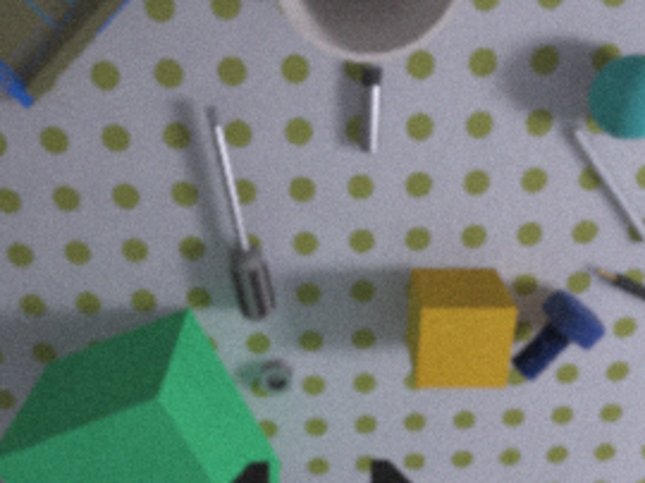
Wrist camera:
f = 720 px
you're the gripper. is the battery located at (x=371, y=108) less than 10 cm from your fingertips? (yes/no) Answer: No
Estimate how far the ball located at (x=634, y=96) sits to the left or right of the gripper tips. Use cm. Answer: Right 15.2 cm
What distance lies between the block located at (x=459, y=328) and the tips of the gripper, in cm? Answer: 27.1 cm
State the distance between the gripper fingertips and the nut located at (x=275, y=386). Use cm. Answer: 33.2 cm
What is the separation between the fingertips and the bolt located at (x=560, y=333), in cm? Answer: 32.4 cm
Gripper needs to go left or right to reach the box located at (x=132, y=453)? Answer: Left
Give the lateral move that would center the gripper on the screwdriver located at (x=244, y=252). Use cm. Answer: Left 4.3 cm
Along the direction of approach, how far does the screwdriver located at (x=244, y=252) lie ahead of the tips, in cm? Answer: 27.4 cm
